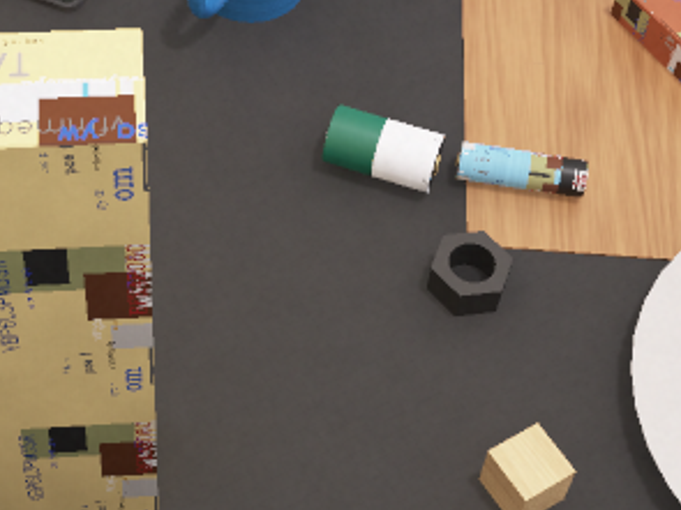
What's the depth to the spot at (192, 435)?
[1] 31.1in
[2] 20.9in
[3] 14.0in
-> [1] 31.1in
does the camera sit more than 60in from the spot at (1, 381)
[1] No
[2] Yes
-> [1] No
what's the gap in depth from the block at (527, 474) to the spot at (333, 28)
[1] 4.3in
[2] 2.5in
[3] 12.7in
[4] 7.4in
-> [4] 7.4in
Depth of the battery at (522, 169) from the viewer?
[1] 34.4in
[2] 63.8in
-> [1] 34.4in
